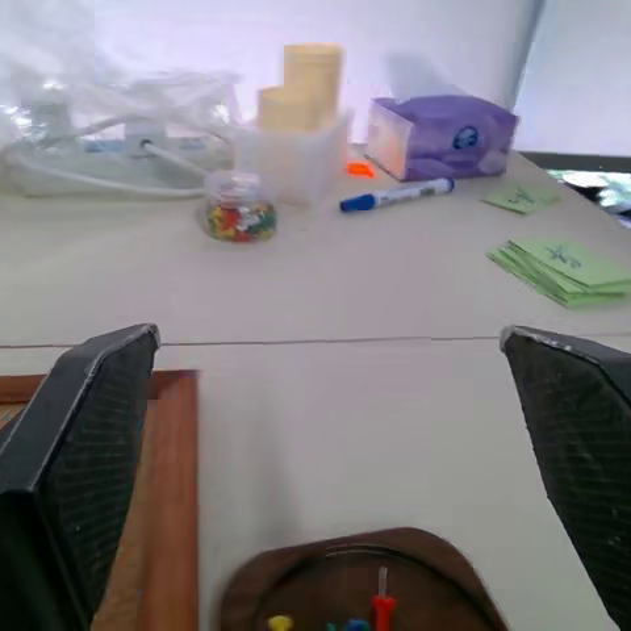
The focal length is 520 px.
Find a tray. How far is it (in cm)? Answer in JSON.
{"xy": [251, 598], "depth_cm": 17.0}
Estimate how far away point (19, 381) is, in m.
0.251
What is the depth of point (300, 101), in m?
0.471
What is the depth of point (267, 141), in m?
0.454
